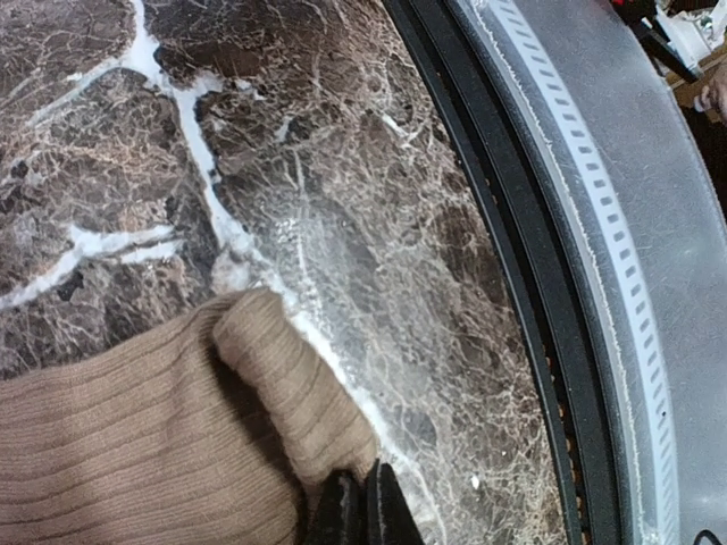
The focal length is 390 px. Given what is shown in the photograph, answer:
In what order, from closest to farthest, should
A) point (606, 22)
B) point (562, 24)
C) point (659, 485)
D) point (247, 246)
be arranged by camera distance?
1. point (247, 246)
2. point (659, 485)
3. point (562, 24)
4. point (606, 22)

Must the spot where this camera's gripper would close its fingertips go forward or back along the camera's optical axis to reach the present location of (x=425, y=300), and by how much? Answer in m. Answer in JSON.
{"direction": "forward", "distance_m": 0.033}

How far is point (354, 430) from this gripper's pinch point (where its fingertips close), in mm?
15

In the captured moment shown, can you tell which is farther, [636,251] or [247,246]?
[636,251]

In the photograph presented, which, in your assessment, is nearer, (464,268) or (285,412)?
(285,412)

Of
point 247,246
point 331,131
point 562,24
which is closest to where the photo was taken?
point 247,246

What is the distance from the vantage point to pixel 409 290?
0.12 m

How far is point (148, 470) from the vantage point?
0.252ft

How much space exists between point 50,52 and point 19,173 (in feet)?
0.16

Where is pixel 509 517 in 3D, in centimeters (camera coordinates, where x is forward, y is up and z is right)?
(12.0, -9.2, 5.9)

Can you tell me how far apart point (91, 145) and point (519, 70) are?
210 mm

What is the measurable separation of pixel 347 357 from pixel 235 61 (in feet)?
0.34

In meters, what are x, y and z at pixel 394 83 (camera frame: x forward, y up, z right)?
(0.145, 0.077, 0.016)

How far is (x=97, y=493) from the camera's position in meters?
0.07

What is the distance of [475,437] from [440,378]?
26mm

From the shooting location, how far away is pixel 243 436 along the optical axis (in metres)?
0.09

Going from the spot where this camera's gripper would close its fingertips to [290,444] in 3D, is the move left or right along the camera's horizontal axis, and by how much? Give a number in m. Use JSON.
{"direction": "left", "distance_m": 0.018}

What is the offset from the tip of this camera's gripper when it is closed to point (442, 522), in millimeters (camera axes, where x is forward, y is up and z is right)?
(17, -29, 27)

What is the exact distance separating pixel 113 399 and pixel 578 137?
25.1cm

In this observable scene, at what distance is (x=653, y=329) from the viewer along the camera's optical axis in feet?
0.62

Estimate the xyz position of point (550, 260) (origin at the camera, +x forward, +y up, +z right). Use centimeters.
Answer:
(15.9, 0.6, 8.7)

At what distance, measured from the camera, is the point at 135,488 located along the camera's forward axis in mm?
74

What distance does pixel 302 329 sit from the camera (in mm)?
107

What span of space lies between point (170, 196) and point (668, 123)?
1.659ft

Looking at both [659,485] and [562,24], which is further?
[562,24]

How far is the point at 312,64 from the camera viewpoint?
13.0 cm

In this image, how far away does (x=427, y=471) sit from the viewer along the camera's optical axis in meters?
0.11
